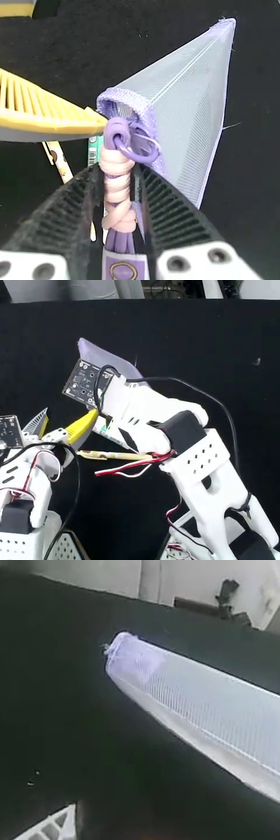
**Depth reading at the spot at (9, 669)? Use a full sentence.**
The spot at (9, 669) has a depth from the camera of 0.356 m.

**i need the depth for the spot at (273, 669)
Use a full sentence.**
The spot at (273, 669) appears at a camera distance of 0.396 m.

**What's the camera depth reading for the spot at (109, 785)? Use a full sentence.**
From the viewpoint of this photo, the spot at (109, 785) is 0.313 m away.

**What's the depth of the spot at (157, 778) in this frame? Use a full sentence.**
By my estimate, the spot at (157, 778) is 0.328 m from the camera.

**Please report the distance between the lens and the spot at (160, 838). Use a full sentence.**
Seen from the camera, the spot at (160, 838) lies at a depth of 0.293 m.

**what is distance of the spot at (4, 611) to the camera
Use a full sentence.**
By my estimate, the spot at (4, 611) is 0.383 m from the camera.

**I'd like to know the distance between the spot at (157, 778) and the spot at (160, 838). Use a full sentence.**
The estimated distance from the spot at (160, 838) to the spot at (157, 778) is 0.046 m.

